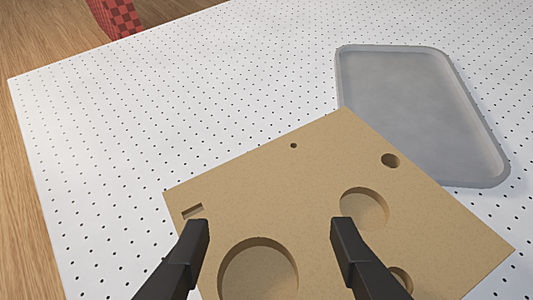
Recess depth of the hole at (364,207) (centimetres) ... 0.8
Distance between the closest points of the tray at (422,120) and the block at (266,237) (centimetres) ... 1.1
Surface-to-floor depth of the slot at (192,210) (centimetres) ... 0.5
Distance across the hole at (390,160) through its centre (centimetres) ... 1.2
